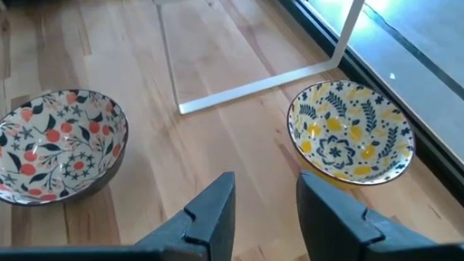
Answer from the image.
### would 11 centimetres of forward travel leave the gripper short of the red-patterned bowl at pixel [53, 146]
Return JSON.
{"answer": true}

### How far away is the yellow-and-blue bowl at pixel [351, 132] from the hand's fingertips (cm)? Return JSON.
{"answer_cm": 24.2}

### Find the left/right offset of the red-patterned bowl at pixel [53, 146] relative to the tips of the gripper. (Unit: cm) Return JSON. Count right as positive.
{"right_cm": -20.2}

